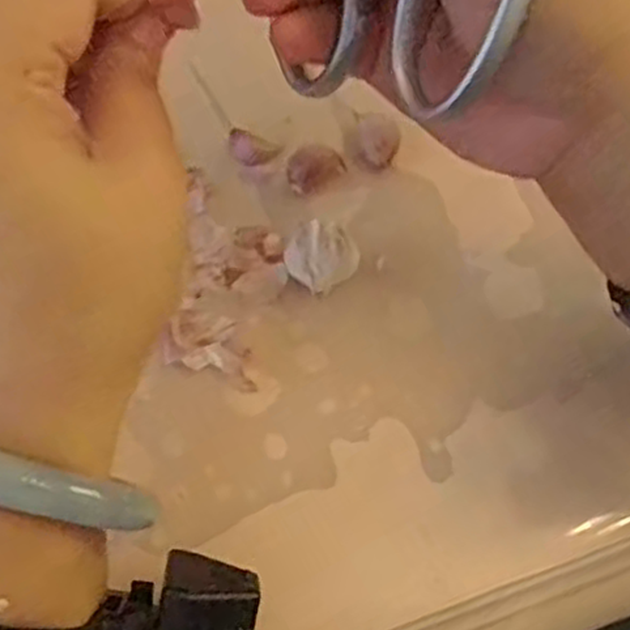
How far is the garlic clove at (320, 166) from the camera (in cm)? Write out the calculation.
Endpoints: (285, 169), (347, 169)
Real size: about 2.6 cm
Apparent size = 347 - 285 = 62 px
Focal length: about 810 px
Distance from the camera = focal length * real size / apparent size = 810 * 2.6 / 62 = 34.0 cm
